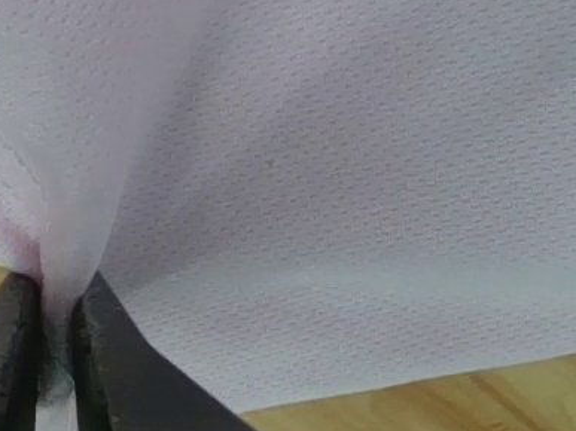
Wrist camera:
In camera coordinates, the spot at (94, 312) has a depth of 119 mm.
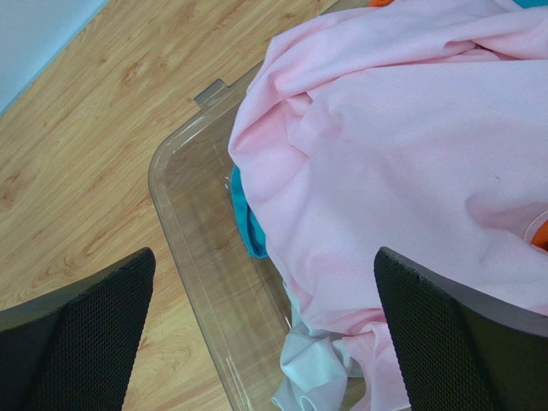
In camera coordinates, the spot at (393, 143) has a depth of 233 mm.
